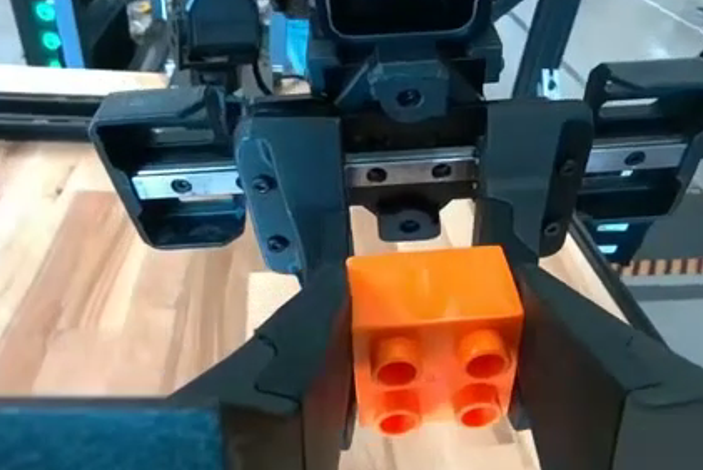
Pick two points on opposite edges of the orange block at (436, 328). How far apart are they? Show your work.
Real size ≈ 3.3 cm
Edge pixels: (431, 252), (444, 419)
Apparent size = √((444 − 431)² + (419 − 252)²) = 168 px
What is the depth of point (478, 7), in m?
0.14
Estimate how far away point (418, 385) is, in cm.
10.1
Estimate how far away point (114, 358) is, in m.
0.37
